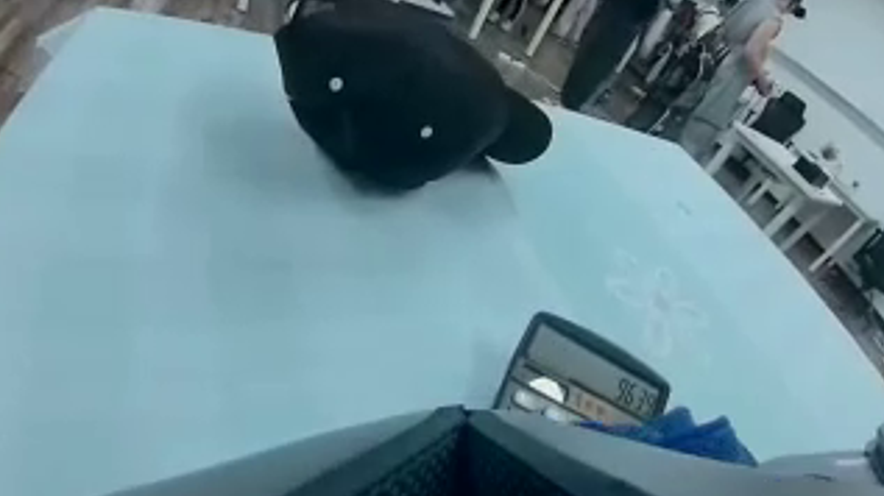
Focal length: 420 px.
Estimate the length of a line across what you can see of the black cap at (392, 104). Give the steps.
Actual size: about 12.9 cm
Opposite edges: (336, 164), (457, 36)
Size in pixels = sqrt((457 - 336)^2 + (164 - 36)^2) = 176 px
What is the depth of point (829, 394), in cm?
46.2
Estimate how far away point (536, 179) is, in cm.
51.3
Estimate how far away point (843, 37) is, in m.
3.59
